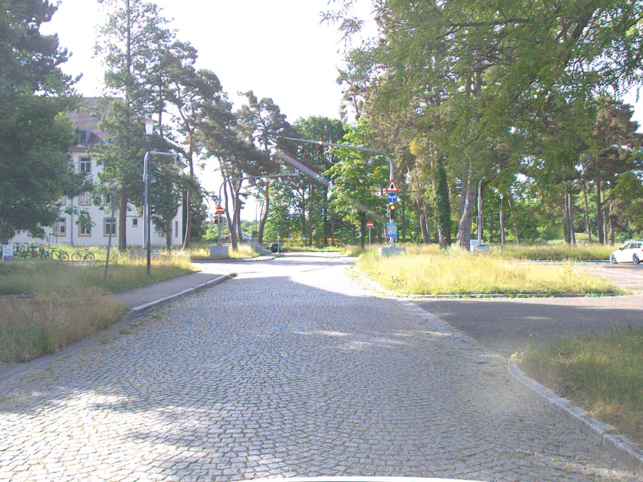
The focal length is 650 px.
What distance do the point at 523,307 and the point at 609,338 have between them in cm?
607

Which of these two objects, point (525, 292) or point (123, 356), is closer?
point (123, 356)

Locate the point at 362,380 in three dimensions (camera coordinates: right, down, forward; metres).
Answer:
(0.45, 1.47, 7.18)

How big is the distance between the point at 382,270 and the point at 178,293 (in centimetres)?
884

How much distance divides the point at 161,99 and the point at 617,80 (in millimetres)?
52238

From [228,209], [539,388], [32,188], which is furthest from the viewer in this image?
[228,209]

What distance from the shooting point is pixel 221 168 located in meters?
55.8

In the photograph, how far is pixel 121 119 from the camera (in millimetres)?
50922

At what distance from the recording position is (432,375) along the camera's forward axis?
7.58 m

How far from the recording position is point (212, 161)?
55534 mm

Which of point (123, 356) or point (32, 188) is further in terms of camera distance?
point (32, 188)

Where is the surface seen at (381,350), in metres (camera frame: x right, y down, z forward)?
(0.85, 1.48, 9.18)

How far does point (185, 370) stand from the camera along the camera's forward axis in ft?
25.4

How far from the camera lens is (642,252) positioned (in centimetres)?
4055

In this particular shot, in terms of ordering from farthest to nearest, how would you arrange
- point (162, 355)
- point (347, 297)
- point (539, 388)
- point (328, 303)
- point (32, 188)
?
point (347, 297)
point (328, 303)
point (32, 188)
point (162, 355)
point (539, 388)

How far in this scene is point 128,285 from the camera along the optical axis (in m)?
19.6

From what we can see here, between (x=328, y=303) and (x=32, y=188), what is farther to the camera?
(x=328, y=303)

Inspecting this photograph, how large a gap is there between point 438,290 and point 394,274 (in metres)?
3.54

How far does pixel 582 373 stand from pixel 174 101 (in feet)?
164

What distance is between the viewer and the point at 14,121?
11079 millimetres

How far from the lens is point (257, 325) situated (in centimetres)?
1175

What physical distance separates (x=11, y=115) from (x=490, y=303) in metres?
11.0

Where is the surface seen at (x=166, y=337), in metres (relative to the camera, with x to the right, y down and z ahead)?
(-2.54, 1.50, 10.67)
